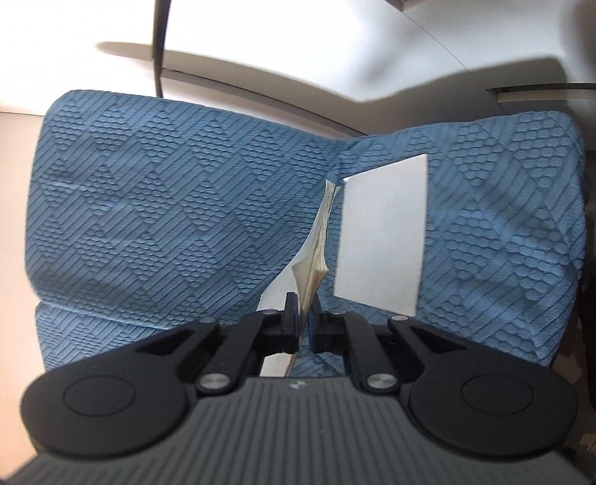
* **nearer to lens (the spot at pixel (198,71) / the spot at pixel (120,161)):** The spot at pixel (120,161).
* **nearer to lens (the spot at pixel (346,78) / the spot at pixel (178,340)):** The spot at pixel (178,340).
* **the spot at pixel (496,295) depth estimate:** 21.1 centimeters.
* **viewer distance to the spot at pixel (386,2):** 21.0 centimeters.
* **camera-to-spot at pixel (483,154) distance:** 23.6 centimeters.
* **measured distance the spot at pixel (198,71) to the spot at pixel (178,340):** 51.8 centimeters.
